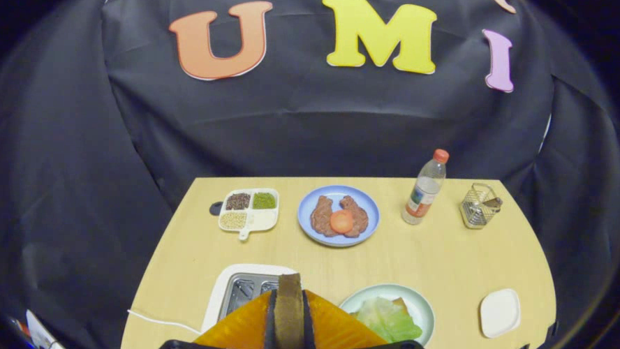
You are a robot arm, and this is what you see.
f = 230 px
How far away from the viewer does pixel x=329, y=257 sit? 47.3 cm.
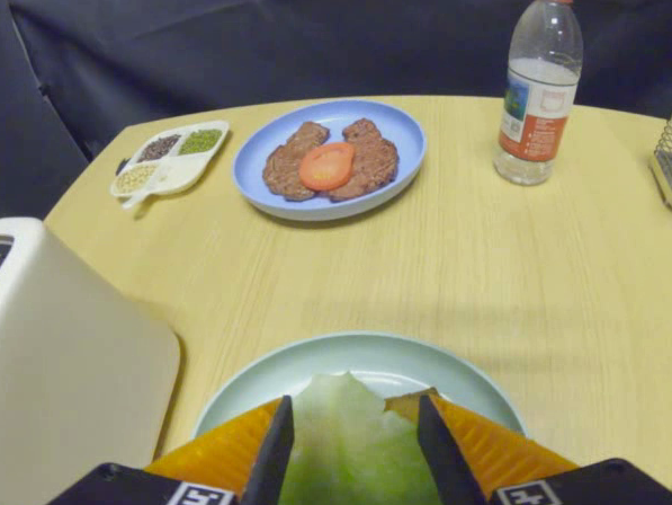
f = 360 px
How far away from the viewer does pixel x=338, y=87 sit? 59.7 cm.
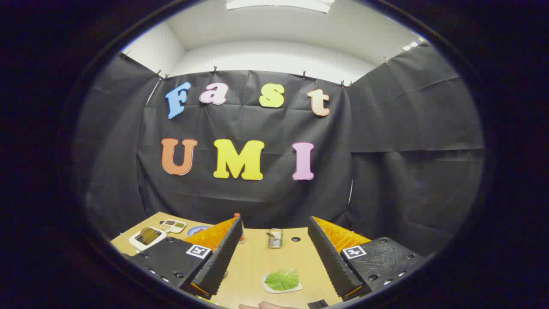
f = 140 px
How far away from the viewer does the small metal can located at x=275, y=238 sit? 60.0 cm.
